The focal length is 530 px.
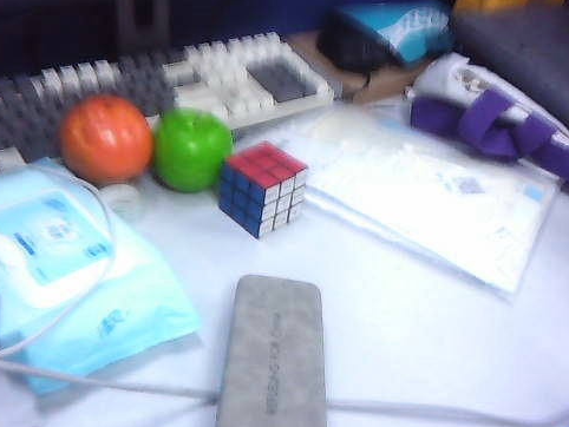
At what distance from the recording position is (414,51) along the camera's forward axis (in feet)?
2.485

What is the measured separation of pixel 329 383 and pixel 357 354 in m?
0.035

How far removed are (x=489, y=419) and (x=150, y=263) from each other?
261 millimetres

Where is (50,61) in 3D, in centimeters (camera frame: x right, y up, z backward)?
(-26.6, 17.2, -60.7)

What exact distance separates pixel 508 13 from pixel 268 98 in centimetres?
37.2

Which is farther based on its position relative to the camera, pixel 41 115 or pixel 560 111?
pixel 560 111

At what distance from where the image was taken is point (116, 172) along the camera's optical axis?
0.458 m

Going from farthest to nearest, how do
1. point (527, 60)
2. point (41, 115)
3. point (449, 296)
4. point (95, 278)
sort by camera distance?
point (527, 60) → point (41, 115) → point (449, 296) → point (95, 278)

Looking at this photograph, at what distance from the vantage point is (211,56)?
65.3 cm

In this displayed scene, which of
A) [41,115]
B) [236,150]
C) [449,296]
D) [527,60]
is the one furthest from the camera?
[527,60]

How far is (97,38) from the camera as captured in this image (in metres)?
0.626

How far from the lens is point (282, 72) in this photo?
2.180ft

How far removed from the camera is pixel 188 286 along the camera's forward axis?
0.428 m

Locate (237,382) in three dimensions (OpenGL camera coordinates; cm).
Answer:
(-2.8, -10.3, -32.0)

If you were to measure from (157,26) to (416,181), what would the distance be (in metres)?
0.346

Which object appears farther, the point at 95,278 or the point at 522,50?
the point at 522,50

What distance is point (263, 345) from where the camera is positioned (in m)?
0.347

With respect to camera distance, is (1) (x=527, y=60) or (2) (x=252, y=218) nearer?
(2) (x=252, y=218)

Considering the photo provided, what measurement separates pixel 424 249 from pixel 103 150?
0.297 meters

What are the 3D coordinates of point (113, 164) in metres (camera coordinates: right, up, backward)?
(-0.145, 0.042, -0.451)

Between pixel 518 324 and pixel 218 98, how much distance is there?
378 mm

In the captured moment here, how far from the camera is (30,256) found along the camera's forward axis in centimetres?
37.3

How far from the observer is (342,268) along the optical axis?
467mm
